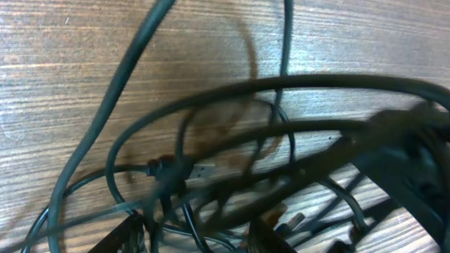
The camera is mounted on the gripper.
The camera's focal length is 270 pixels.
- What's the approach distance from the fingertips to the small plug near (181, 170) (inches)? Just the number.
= 2.1
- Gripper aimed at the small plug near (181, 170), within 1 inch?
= yes
